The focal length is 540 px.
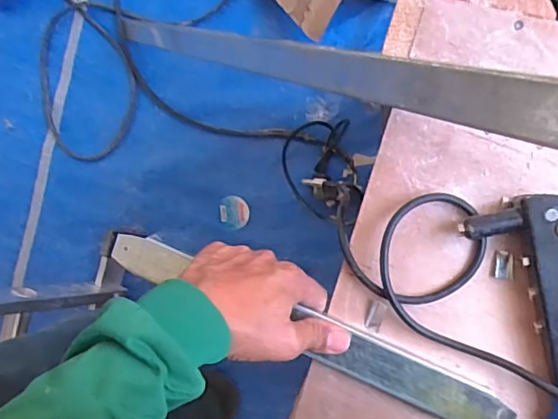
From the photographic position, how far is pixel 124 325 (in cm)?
32.1

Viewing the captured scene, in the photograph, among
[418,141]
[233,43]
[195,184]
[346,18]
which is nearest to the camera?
[418,141]

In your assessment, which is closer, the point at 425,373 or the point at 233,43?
the point at 425,373

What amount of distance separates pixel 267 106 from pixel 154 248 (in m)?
0.632

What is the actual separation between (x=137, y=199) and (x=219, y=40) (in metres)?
0.519

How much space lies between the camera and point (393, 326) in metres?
0.445

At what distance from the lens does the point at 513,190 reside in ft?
1.398

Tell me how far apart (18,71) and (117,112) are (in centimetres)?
24.1

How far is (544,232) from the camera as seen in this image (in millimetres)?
395

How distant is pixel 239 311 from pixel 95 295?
759 millimetres

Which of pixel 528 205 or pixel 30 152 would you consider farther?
pixel 30 152

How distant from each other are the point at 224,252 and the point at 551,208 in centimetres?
24.8

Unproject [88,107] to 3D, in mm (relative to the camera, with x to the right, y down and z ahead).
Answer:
(-391, -207, 1112)

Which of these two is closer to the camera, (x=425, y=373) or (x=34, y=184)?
(x=425, y=373)

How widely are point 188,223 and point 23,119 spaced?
42.1 centimetres

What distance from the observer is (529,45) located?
0.420 m

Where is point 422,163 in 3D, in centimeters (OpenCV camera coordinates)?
(11.5, -3.6, 43.7)

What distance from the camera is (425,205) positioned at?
1.436 feet

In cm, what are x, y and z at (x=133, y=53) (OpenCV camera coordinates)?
(-28.8, -30.6, 108.3)

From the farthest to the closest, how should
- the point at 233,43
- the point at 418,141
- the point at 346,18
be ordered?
the point at 346,18 → the point at 233,43 → the point at 418,141

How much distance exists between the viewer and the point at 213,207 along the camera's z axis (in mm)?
1105

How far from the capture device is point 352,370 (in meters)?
0.442

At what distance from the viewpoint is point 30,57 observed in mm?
1154
